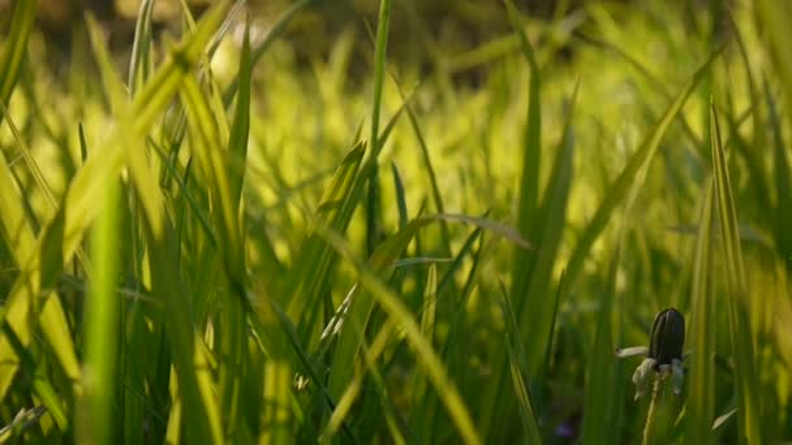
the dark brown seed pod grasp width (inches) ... 0.4
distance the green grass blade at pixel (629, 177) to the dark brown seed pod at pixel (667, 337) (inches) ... 2.7
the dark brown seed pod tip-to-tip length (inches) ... 0.7
